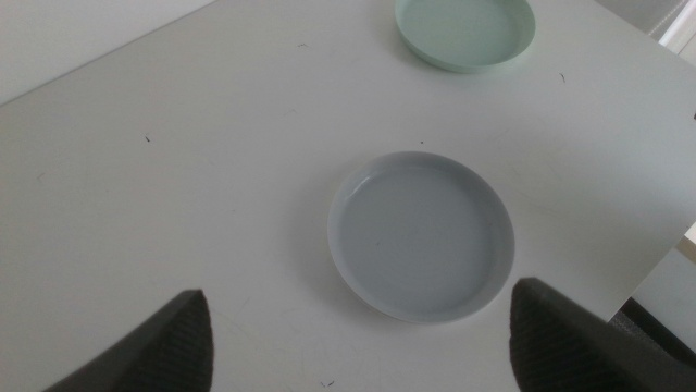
Seen from the camera, pixel (x=201, y=264) lies at a depth of 19.1 in.
Seen from the camera, of pixel (x=297, y=166) and pixel (x=100, y=360) the further one is pixel (x=297, y=166).
In the depth comparison of pixel (x=107, y=296) and pixel (x=278, y=123), the closer one is pixel (x=107, y=296).
Going straight from pixel (x=169, y=219) to pixel (x=176, y=204) covers 0.7 in.
The straight-line distance between pixel (x=100, y=360) and pixel (x=278, y=123) is 20.3 in.
